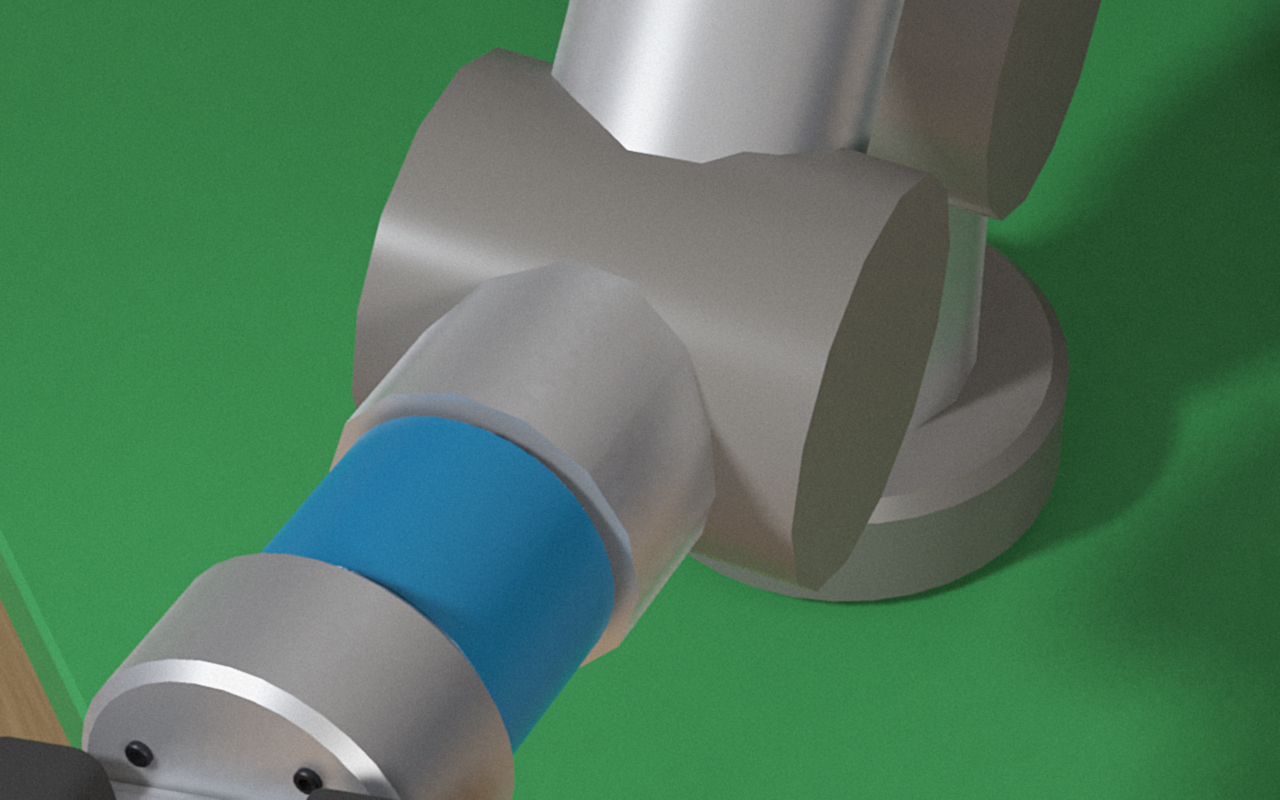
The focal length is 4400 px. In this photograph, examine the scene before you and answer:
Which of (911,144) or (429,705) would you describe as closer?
(429,705)

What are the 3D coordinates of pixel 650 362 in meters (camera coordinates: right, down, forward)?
(0.002, -0.007, 0.791)

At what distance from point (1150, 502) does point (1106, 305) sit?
0.07 metres

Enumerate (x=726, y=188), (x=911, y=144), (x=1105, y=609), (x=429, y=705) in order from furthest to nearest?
(x=1105, y=609) → (x=911, y=144) → (x=726, y=188) → (x=429, y=705)

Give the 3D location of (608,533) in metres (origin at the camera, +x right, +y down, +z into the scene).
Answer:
(-0.006, 0.024, 0.777)

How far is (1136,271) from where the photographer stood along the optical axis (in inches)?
43.91

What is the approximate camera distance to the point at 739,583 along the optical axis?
1.04 metres

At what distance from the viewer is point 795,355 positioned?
79.1cm

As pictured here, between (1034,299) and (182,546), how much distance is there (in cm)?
21.3

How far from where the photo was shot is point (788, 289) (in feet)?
2.61

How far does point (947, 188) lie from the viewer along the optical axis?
944 mm

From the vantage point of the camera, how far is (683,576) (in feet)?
3.42

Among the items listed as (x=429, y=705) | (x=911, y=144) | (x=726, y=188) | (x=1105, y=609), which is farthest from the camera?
(x=1105, y=609)

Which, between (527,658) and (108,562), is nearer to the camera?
(527,658)

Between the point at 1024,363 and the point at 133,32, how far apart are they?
27.8 centimetres

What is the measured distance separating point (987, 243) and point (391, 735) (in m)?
0.39

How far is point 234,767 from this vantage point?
0.73 m

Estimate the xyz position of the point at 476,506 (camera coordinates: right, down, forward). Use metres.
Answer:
(-0.028, 0.018, 0.759)

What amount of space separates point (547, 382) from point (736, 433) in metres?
0.04

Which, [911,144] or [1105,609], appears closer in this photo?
[911,144]

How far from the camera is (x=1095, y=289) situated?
111.1 cm

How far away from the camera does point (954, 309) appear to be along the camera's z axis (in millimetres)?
1011

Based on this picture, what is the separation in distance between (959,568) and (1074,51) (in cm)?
13.2
